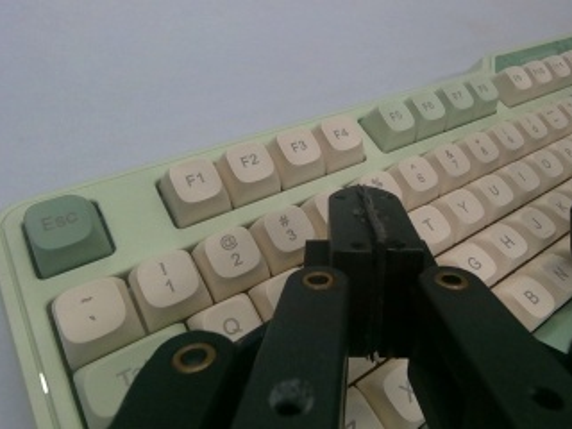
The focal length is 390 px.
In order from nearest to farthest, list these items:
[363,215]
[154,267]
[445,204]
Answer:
[363,215], [154,267], [445,204]

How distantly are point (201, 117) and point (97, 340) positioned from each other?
0.128 meters

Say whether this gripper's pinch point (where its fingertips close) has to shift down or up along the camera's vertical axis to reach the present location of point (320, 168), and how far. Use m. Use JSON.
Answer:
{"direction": "up", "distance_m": 0.018}

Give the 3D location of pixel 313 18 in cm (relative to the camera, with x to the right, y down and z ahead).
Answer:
(2.0, -13.7, 27.0)

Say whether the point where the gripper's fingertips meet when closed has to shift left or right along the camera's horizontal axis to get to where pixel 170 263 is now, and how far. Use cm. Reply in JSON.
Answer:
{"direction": "left", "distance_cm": 5.1}

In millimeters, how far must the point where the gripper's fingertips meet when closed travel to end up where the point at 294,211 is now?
22

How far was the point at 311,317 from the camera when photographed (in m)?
0.063

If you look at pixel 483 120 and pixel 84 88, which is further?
pixel 84 88

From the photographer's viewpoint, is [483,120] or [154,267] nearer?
[154,267]

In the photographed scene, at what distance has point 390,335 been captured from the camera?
0.077 meters

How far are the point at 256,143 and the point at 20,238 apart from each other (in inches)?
2.89

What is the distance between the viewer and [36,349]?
10.1 centimetres

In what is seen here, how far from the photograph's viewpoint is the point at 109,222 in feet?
0.397

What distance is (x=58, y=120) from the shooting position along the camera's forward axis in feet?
0.602

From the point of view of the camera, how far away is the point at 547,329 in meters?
0.119

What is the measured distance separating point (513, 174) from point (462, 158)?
25 mm

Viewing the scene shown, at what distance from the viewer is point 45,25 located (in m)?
0.224

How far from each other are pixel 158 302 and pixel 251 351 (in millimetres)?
45

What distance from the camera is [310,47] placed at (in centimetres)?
24.8

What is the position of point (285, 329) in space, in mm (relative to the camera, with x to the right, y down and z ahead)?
(0, 18, 60)

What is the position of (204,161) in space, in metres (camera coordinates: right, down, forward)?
(-0.025, -0.017, 0.126)

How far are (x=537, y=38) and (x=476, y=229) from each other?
26.7 centimetres

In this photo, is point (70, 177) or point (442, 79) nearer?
point (70, 177)

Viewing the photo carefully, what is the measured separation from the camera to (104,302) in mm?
100

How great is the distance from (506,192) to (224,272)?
4.49 inches

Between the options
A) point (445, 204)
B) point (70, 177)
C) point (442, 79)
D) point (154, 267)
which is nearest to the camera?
point (154, 267)

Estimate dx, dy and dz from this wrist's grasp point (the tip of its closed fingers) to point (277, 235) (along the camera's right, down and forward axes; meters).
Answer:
(-0.022, 0.004, 0.008)
